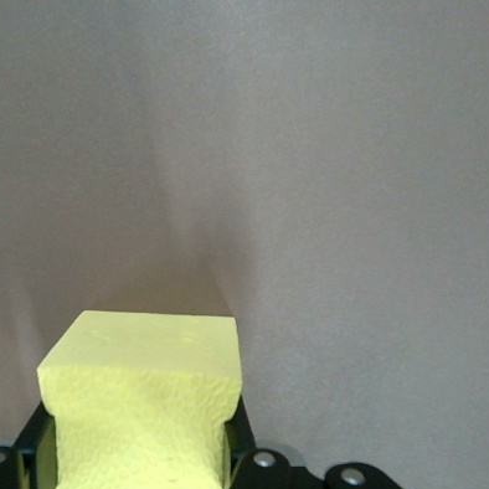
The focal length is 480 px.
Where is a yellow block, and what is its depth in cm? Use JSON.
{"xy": [142, 387], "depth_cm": 13.3}
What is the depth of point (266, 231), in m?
0.187
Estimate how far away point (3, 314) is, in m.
0.196
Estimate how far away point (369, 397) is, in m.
0.192
